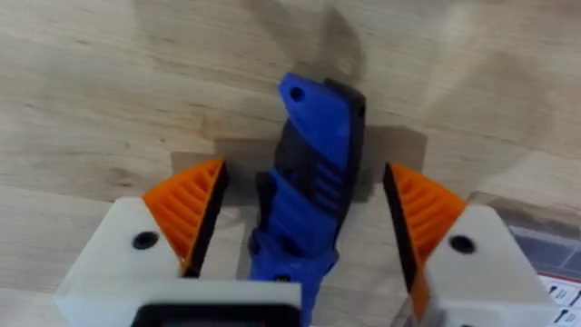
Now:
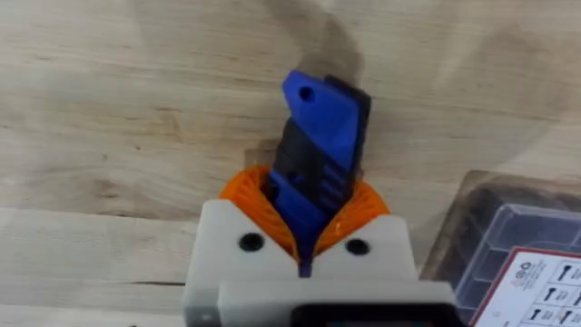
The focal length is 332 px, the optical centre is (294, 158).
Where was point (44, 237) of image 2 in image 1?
[48, 221]
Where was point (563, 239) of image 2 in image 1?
[551, 261]
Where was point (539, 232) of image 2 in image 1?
[532, 254]
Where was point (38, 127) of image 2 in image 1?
[63, 109]
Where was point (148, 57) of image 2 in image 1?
[187, 53]
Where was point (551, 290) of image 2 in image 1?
hidden
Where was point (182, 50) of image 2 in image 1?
[223, 50]
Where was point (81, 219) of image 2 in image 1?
[91, 205]
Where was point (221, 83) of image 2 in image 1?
[255, 85]
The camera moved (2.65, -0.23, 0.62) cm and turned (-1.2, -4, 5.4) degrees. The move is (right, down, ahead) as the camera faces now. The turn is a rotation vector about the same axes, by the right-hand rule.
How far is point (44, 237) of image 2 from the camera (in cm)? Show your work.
In image 1: (48, 221)
Lens distortion: small
With the camera's turn undone = (48, 221) rotated by (1.2, 4, -5.4) degrees = (89, 232)
Shift in x = 89 - 44 = 45 px
Pixels from centre = 89 - 294 = -205 px
Depth = (focal length × move right - pixels from centre × move ahead) / shift = (332 × 2.65 - (-205) × 0.62) / 45 = (879.8 - (-127.1)) / 45 = 1006.9 / 45 = 22.4 cm
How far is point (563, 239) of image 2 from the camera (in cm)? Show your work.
In image 1: (551, 261)
Lens distortion: small
With the camera's turn undone = (551, 261) rotated by (1.2, 4, -5.4) degrees = (598, 232)
Shift in x = 598 - 563 = 35 px
Pixels from centre = 598 - 294 = 304 px
Depth = (focal length × move right - pixels from centre × move ahead) / shift = (332 × 2.65 - 304 × 0.62) / 35 = (879.8 - 188.48) / 35 = 691.32 / 35 = 19.8 cm
